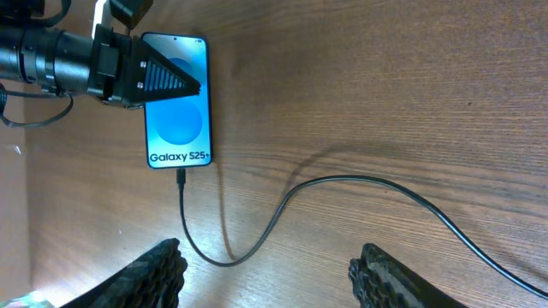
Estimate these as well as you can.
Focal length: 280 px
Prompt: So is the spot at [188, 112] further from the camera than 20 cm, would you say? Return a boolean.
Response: true

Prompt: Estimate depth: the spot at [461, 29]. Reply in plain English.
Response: From the lens, the spot at [461, 29] is about 20.8 cm away.

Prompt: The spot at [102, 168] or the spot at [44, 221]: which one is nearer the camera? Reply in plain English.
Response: The nearer to the camera, of the spot at [102, 168] and the spot at [44, 221], is the spot at [102, 168].

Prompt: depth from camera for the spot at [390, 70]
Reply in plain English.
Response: From the lens, the spot at [390, 70] is about 23.7 cm away.

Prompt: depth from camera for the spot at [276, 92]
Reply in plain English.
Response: The distance from the camera to the spot at [276, 92] is 30.0 cm.

